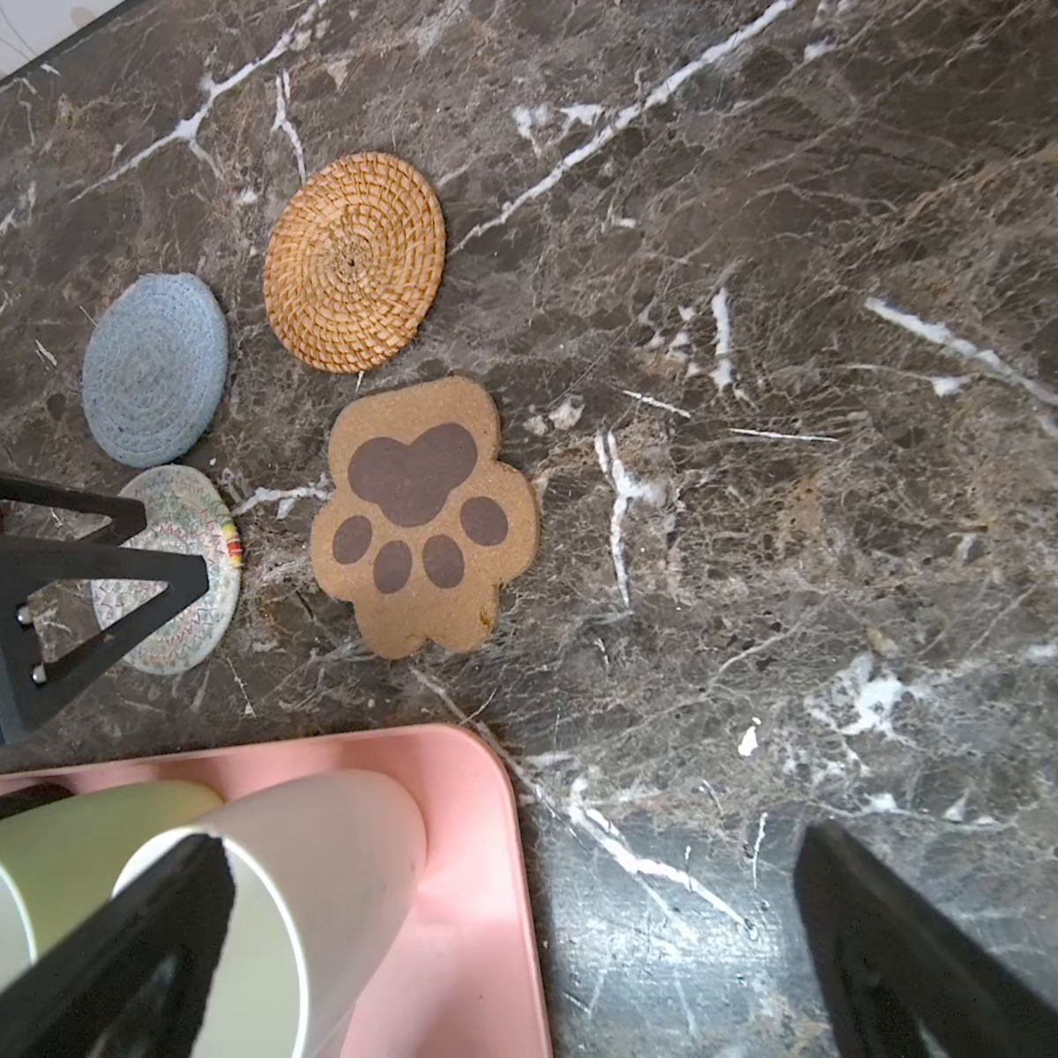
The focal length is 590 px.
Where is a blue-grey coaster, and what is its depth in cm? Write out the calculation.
Pixel: (153, 376)
Edges: (150, 466), (159, 274)
Size in the image = sqrt((159 - 150)^2 + (466 - 274)^2) = 192 px
Actual size ≈ 10.5 cm
Depth = focal length * actual size / size in the image = 590 * 10.5 / 192 = 32.3 cm
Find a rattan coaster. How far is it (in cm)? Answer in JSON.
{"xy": [353, 270], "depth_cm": 30.1}
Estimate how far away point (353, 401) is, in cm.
29.6
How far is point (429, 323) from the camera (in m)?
0.292
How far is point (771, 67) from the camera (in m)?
0.247
